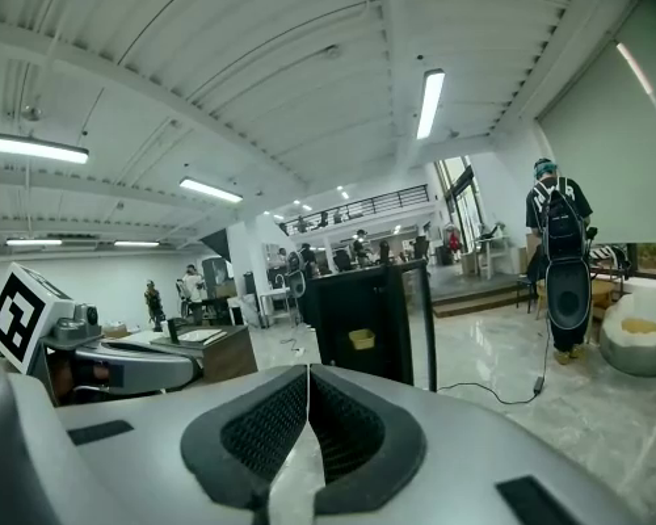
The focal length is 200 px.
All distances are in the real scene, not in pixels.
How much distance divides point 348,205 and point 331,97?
3753 mm

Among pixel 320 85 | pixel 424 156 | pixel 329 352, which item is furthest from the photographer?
pixel 424 156

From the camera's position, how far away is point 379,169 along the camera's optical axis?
3.744 meters

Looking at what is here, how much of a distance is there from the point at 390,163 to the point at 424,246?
8.105 ft

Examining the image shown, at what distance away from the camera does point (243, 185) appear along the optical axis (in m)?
3.408

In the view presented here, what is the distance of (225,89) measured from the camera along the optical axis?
1378 mm

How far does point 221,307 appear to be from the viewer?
173.95 inches

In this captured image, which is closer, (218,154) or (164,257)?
(218,154)

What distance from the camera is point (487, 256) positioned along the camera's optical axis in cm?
335.2

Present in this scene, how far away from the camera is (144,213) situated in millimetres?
3080

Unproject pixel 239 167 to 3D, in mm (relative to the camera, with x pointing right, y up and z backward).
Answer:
(-1377, 1524, -2790)

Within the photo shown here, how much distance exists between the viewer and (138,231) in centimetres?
354.3

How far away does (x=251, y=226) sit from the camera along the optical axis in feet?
14.720

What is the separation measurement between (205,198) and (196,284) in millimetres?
2014

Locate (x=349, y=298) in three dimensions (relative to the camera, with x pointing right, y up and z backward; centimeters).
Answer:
(11.6, -19.0, -104.0)

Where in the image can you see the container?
(362,340)

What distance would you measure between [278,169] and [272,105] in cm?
125.4
